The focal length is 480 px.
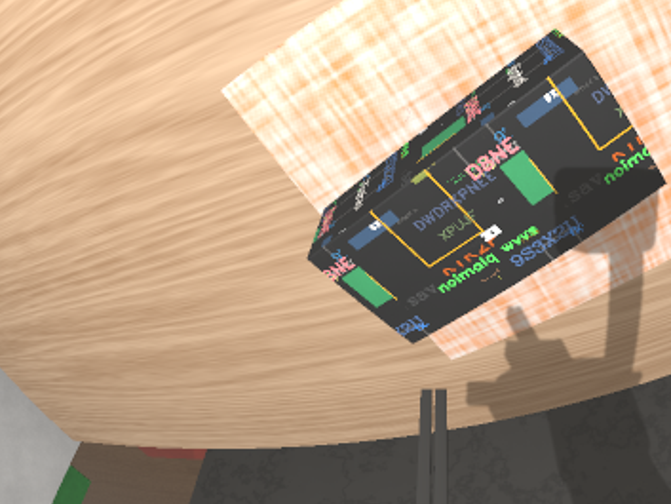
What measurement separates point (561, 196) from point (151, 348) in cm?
34.5

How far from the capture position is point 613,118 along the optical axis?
6.46 inches

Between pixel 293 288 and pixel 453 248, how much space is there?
0.132m

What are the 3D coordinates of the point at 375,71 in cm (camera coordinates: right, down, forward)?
(1.8, -8.6, 21.8)

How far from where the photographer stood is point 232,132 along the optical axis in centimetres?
25.4

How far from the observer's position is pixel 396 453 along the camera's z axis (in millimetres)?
703

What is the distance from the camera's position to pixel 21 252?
358mm

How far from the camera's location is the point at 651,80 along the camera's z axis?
7.53 inches

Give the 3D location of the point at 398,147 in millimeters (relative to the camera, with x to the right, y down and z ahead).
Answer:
(32, -54, 241)

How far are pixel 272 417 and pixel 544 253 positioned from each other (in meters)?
0.303

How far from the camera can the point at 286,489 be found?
0.729 meters

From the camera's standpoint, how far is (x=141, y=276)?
1.113 ft

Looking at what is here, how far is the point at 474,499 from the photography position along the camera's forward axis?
0.586 meters

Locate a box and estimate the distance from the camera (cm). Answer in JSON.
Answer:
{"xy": [487, 193], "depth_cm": 19.5}
